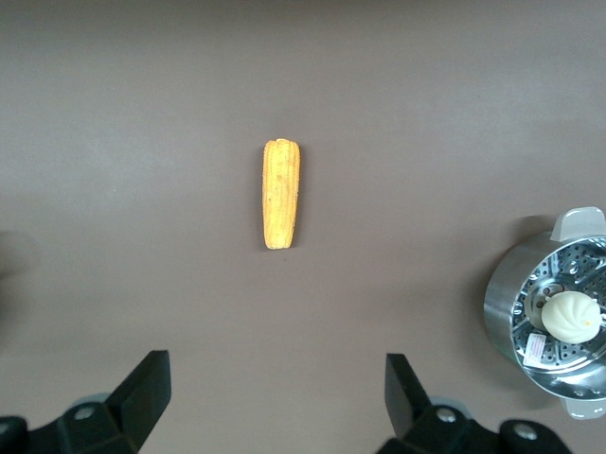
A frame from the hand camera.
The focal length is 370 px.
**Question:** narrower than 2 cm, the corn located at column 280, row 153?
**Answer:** no

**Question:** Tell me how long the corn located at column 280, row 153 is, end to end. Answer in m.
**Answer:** 0.152 m

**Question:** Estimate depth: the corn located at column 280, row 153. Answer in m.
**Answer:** 0.502 m

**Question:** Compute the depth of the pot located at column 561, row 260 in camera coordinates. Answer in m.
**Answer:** 0.570 m

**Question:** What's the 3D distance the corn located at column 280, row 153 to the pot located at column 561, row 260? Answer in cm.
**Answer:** 46.7 cm

